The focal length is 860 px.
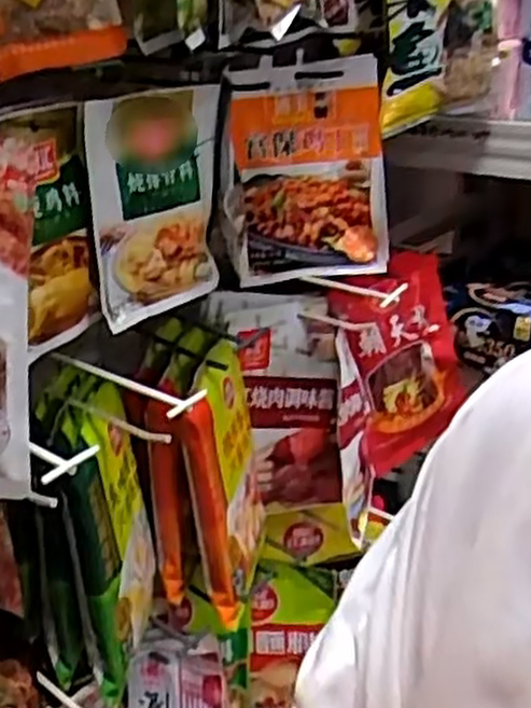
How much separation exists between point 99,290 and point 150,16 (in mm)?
217

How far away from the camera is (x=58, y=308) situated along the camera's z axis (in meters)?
0.613

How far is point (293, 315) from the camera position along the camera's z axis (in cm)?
86.6

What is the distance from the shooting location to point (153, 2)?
548 mm

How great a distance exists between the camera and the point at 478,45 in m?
0.893

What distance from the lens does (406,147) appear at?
101.3 centimetres

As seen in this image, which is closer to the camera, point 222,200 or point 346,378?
point 222,200

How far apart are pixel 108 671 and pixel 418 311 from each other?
51.7 centimetres

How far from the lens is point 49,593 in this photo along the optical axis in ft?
2.280

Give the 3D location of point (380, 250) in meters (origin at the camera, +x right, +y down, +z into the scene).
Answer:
(0.113, -0.103, 0.852)

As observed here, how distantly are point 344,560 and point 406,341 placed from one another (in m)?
0.267

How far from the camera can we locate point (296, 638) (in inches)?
36.94

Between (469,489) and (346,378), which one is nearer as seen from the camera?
(469,489)

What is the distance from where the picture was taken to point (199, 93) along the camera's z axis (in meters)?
0.651

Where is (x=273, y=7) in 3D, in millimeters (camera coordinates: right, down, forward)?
(5, -248, 603)

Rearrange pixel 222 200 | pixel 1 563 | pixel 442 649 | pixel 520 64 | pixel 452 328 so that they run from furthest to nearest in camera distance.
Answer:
1. pixel 452 328
2. pixel 520 64
3. pixel 222 200
4. pixel 1 563
5. pixel 442 649

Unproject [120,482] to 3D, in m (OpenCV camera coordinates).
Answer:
(-0.118, 0.103, 0.693)

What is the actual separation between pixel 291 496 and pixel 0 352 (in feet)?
1.659

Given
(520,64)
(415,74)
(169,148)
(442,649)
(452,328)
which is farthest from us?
(452,328)

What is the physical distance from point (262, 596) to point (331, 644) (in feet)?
2.039

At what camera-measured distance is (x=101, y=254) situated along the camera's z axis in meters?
0.629

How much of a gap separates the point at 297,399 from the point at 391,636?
0.609 m

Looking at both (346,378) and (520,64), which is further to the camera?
(520,64)
